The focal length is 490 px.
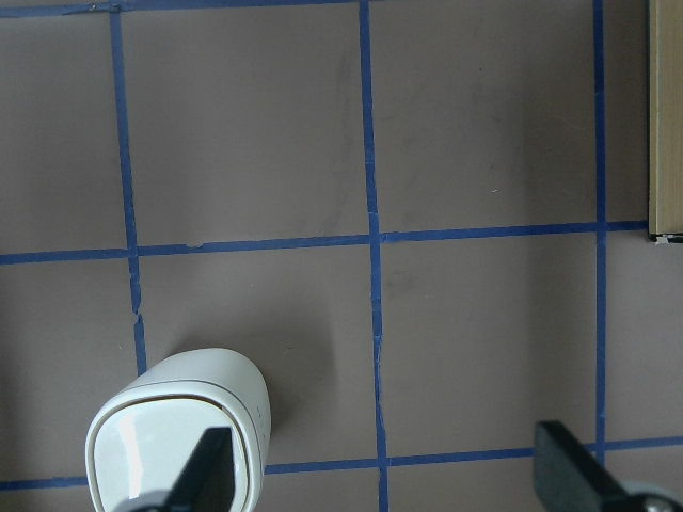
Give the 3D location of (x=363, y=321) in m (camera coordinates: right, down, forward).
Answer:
(0.016, 0.070, 0.502)

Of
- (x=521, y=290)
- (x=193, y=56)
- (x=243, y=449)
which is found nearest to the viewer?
(x=243, y=449)

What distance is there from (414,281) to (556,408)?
20.3 centimetres

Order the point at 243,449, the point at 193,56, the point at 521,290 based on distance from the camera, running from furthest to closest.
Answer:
the point at 521,290 > the point at 193,56 > the point at 243,449

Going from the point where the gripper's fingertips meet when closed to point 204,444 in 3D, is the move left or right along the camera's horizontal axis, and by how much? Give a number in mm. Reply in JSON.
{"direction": "left", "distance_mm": 49}

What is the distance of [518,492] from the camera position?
20.63 inches

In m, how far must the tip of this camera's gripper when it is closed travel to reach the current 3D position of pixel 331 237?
0.342

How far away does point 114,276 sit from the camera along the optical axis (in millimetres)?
489

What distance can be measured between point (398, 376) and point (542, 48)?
356mm

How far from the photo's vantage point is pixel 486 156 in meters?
0.490

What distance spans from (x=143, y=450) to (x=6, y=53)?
1.279 ft

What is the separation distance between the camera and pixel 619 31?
481 millimetres

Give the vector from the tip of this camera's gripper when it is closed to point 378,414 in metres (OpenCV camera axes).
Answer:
(0.021, 0.108, 0.353)

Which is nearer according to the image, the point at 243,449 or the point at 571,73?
the point at 243,449

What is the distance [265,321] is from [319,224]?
0.370ft

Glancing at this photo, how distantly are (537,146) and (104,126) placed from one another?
0.424m

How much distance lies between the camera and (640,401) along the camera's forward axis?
1.705 ft

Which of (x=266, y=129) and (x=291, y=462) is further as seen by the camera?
(x=291, y=462)

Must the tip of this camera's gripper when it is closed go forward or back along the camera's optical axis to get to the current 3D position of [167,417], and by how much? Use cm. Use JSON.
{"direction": "forward", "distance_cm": 20.5}

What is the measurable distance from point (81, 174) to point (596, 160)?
50.8cm

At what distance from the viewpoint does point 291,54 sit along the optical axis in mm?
474

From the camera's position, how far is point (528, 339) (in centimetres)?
50.9

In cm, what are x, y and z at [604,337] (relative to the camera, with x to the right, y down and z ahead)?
(26.7, 8.8, 51.2)

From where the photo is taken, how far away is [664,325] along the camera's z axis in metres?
0.512

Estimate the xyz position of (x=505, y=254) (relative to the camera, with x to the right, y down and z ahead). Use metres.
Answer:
(0.160, 0.002, 0.500)

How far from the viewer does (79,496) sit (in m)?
0.509

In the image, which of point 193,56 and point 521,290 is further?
point 521,290
